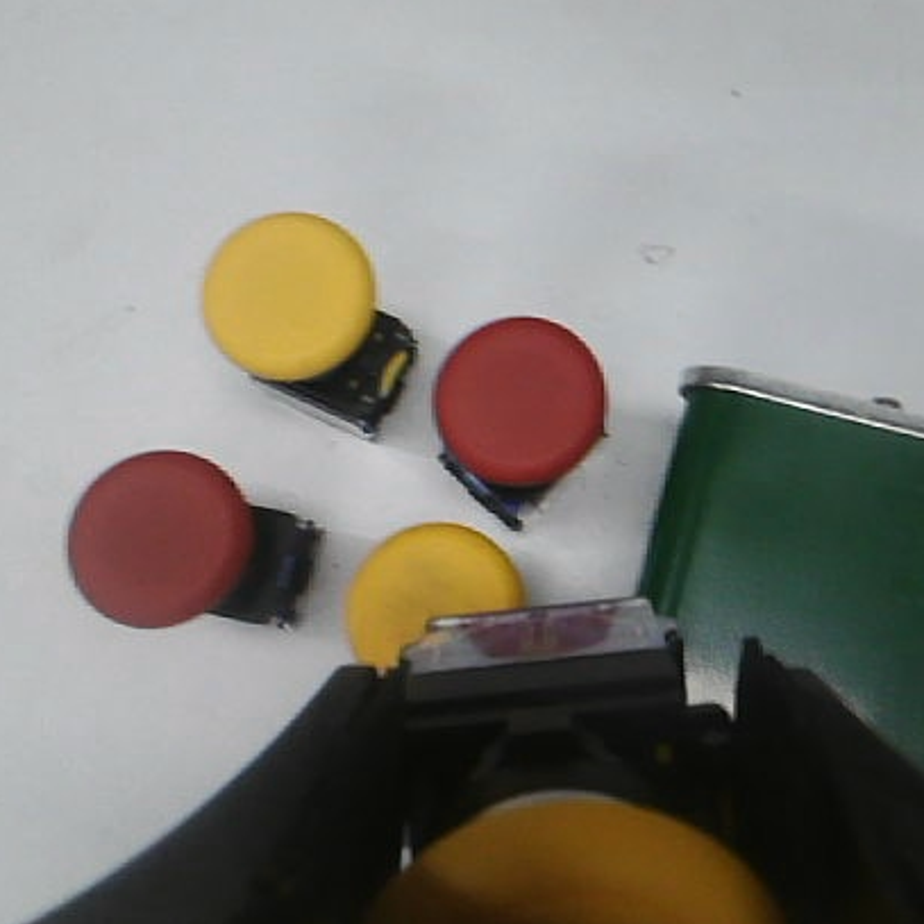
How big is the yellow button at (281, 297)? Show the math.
Actual size ≈ 3.7 cm
Endpoints: (203, 297), (373, 297)
Size in the image = 373 − 203 = 170 px
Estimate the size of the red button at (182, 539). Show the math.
Actual size ≈ 3.8 cm
Endpoints: (69, 539), (253, 539)
Size in the image = 253 − 69 = 184 px
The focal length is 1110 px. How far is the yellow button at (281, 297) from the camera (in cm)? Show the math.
Depth = focal length × actual size / size in the image = 1110 × 3.7 / 170 = 24.2 cm
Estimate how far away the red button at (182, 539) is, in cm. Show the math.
Depth = focal length × actual size / size in the image = 1110 × 3.8 / 184 = 22.9 cm
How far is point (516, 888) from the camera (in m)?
0.092
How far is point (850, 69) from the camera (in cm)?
33.4
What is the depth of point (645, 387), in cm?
31.7
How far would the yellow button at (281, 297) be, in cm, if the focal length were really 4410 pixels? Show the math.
Depth = focal length × actual size / size in the image = 4410 × 3.7 / 170 = 96.0 cm
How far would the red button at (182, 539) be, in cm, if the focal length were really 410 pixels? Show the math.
Depth = focal length × actual size / size in the image = 410 × 3.8 / 184 = 8.5 cm
